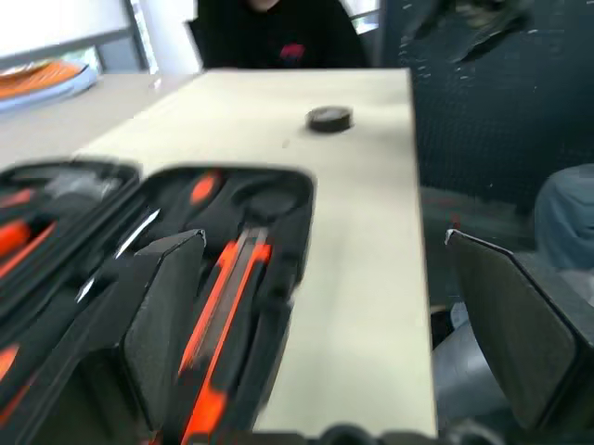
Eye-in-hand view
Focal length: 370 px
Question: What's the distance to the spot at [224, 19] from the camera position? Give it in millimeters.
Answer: 880

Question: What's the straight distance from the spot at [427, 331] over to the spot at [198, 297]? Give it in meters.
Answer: 0.12

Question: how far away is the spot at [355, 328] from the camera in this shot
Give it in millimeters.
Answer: 184

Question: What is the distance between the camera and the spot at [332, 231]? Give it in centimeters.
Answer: 26

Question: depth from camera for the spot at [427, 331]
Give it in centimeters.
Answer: 18

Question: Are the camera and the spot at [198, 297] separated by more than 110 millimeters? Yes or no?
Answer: yes

